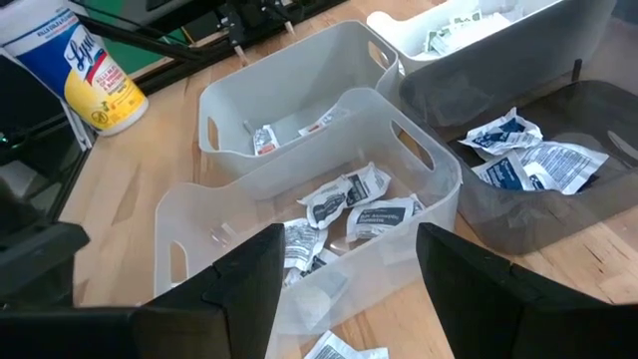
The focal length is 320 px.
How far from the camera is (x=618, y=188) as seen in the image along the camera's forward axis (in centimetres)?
17.6

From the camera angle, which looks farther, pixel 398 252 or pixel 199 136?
pixel 199 136

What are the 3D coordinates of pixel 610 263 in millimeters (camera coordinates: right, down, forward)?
(165, 49, 187)

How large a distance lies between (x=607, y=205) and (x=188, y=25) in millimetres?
990

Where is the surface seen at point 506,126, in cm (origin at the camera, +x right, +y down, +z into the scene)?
(14.6, -4.5, 26.3)

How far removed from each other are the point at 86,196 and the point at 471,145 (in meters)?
0.506

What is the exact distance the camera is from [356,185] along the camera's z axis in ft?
0.918

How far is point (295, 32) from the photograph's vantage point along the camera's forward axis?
0.606m

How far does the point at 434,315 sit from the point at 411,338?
0.066ft

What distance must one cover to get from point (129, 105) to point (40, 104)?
0.304 metres

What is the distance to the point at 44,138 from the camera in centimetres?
65.7

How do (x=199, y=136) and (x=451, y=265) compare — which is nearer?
(x=451, y=265)

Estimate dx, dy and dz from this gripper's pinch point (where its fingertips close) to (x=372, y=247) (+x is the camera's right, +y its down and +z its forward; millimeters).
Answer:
(13, 17, 60)

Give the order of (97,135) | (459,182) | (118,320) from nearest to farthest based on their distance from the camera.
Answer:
1. (118,320)
2. (459,182)
3. (97,135)

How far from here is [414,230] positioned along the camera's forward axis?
0.169 meters

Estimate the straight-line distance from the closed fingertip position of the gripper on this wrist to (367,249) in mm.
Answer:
61

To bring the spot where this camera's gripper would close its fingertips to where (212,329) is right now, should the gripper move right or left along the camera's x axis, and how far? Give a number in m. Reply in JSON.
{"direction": "left", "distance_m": 0.029}

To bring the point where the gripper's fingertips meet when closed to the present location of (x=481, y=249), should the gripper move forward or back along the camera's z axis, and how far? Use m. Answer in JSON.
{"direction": "back", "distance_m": 0.026}

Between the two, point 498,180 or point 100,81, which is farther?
point 100,81

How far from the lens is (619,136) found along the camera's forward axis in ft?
0.788

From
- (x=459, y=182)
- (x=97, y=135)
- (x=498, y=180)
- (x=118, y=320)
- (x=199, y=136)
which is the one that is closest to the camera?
(x=118, y=320)

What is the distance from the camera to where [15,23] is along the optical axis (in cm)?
44.1

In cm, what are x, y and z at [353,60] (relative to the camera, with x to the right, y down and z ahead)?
(3.1, -14.6, 39.2)

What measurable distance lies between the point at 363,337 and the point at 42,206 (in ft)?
1.732

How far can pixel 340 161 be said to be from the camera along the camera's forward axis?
0.310 metres

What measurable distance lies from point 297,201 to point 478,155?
0.533 ft

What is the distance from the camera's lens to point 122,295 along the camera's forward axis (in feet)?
1.014
